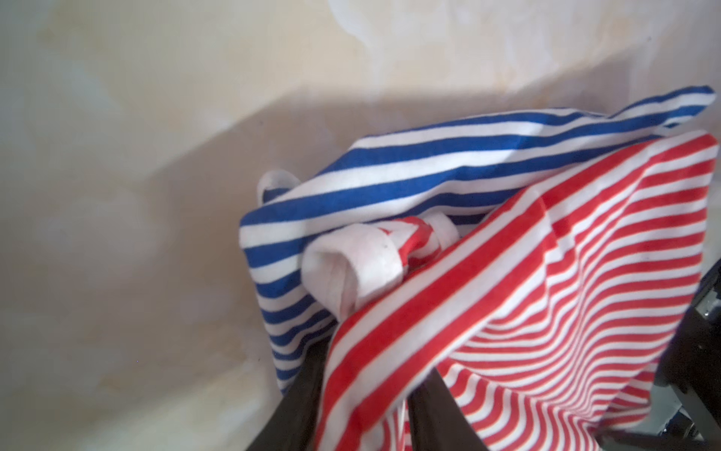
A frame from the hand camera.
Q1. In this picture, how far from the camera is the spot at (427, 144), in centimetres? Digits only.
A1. 8.1

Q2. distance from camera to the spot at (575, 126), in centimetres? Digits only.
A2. 10.1

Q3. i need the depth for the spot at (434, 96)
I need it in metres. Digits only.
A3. 0.094

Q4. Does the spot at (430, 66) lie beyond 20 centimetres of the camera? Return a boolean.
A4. False

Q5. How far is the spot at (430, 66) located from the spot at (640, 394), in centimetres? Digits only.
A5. 22.4

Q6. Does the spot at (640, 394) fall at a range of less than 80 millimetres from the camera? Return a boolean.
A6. False

